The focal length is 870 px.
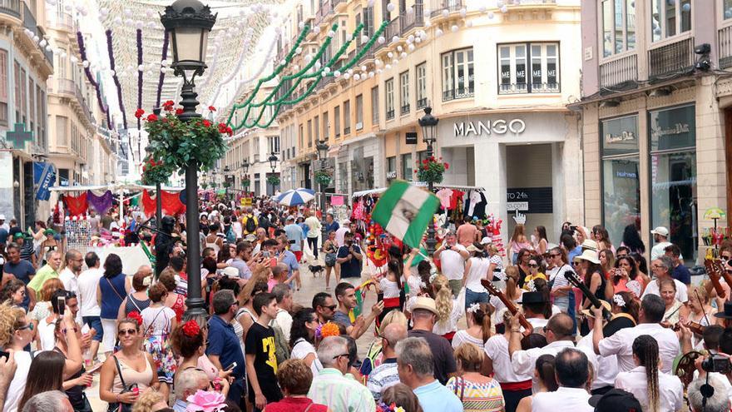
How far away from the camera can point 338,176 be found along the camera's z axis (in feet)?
162

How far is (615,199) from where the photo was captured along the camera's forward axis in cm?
2362

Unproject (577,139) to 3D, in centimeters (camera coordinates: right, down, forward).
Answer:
(739, -232, 3047)

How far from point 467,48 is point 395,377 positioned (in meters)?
25.9

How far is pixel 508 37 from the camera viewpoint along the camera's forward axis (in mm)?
30109

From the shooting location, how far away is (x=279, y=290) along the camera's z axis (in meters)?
8.00

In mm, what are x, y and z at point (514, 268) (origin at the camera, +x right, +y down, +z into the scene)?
(1707, 717, 10031)

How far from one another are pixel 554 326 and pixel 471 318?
102 centimetres

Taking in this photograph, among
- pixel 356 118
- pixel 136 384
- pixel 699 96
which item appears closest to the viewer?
pixel 136 384

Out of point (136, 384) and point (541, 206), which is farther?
point (541, 206)

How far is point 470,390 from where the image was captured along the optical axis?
600cm

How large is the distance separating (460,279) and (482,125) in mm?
18275

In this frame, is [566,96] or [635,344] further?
[566,96]

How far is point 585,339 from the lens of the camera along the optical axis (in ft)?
23.2

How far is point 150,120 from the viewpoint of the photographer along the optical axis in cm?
926

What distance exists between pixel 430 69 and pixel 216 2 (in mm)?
13376

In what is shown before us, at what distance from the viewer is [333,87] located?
1866 inches

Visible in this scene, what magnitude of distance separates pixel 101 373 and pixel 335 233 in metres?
15.6

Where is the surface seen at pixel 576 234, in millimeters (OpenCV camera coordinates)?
(4411, 594, 18328)

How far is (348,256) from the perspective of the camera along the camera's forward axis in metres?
16.8

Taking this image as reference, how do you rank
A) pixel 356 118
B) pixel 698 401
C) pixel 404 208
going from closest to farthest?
pixel 698 401 < pixel 404 208 < pixel 356 118

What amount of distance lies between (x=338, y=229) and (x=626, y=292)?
1615 centimetres

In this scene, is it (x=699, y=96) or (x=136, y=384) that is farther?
(x=699, y=96)
